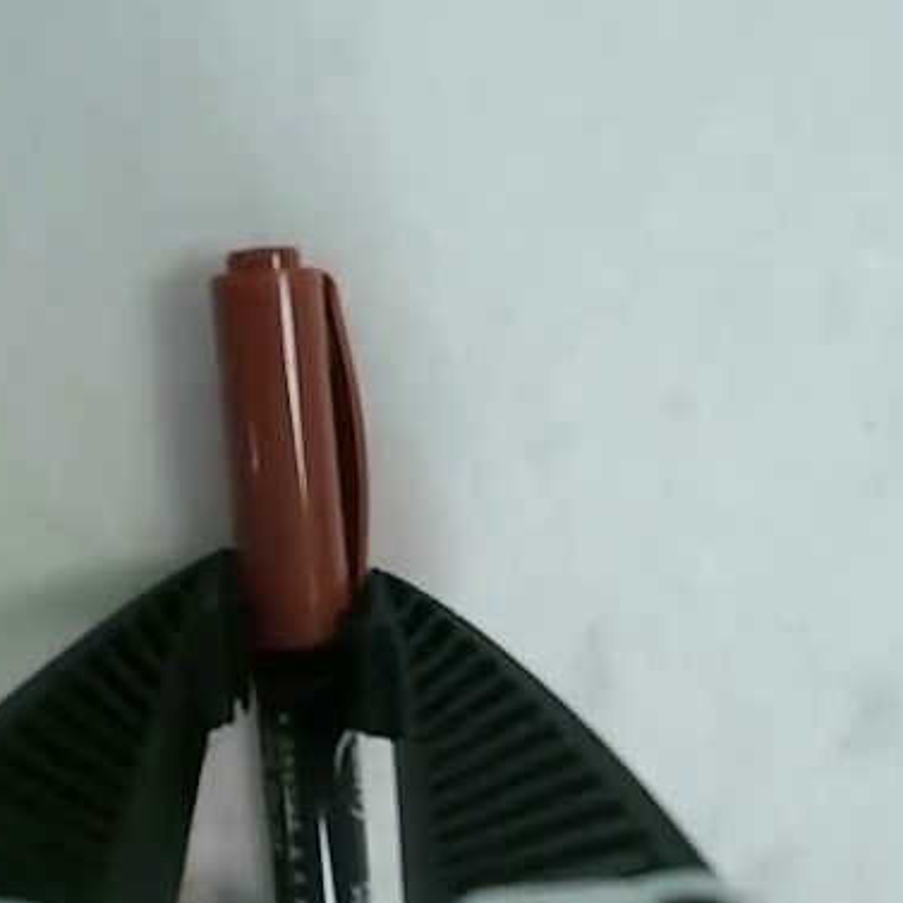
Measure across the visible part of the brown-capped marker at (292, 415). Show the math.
Physical size ~ 4.6 cm
Edges: (276, 248), (315, 647)
Apparent size = sqrt((315 - 276)**2 + (647 - 248)**2) = 401 px
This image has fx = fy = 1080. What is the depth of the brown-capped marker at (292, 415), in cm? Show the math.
Depth = focal length * physical size / apparent size = 1080 * 4.6 / 401 = 12.4 cm
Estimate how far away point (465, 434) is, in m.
0.147
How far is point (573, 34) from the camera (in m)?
0.142
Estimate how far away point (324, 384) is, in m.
0.123
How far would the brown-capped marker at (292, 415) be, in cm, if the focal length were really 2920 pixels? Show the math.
Depth = focal length * physical size / apparent size = 2920 * 4.6 / 401 = 33.5 cm
